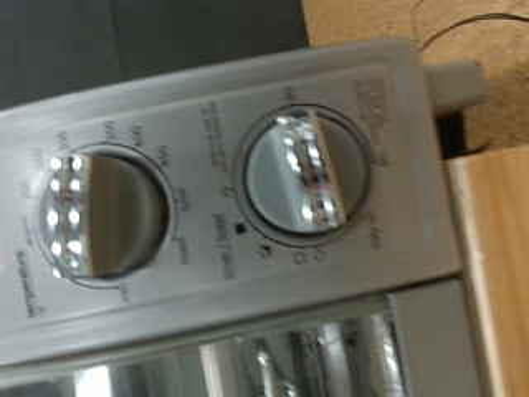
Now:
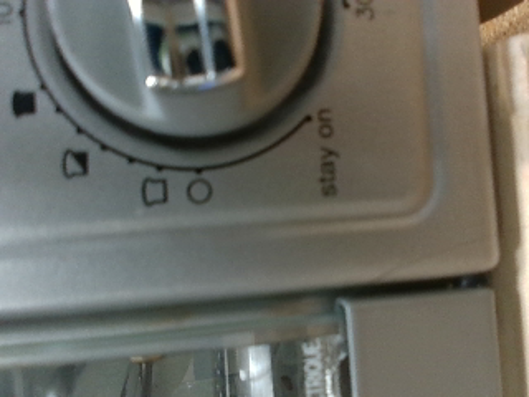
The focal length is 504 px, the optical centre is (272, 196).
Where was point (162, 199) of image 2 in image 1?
[303, 260]
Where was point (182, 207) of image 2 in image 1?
[312, 263]
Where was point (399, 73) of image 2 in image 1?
[402, 187]
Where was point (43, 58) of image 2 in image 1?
[246, 207]
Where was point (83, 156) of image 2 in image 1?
[268, 247]
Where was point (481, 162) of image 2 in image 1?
[446, 222]
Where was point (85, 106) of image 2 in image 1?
[266, 225]
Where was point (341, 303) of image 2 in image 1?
[386, 295]
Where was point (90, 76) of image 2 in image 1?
[270, 216]
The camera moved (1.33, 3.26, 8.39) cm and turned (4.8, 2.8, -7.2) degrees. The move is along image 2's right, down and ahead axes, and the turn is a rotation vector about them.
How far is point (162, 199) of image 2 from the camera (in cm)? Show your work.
In image 1: (303, 260)
Lens distortion: small
Corrected for the turn = (303, 260) rotated by (-4.8, -2.8, 7.2) degrees = (268, 305)
Shift in x = 268 - 162 = 106 px
Pixels from centre = 268 - 272 = -4 px
Depth = (focal length * move right - pixels from centre * move ahead) / shift = (504 * 1.33 - (-4) * 8.39) / 106 = (670.32 - (-33.56)) / 106 = 703.88 / 106 = 6.6 cm
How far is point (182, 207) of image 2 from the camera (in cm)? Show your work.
In image 1: (312, 263)
Lens distortion: small
Corrected for the turn = (312, 263) rotated by (-4.8, -2.8, 7.2) degrees = (276, 309)
Shift in y = 309 - 207 = 102 px
Pixels from centre = 309 - 196 = 113 px
Depth = (focal length * move down - pixels from centre * move ahead) / shift = (504 * 3.26 - 113 * 8.39) / 102 = (1643.04 - 948.07) / 102 = 694.97 / 102 = 6.8 cm
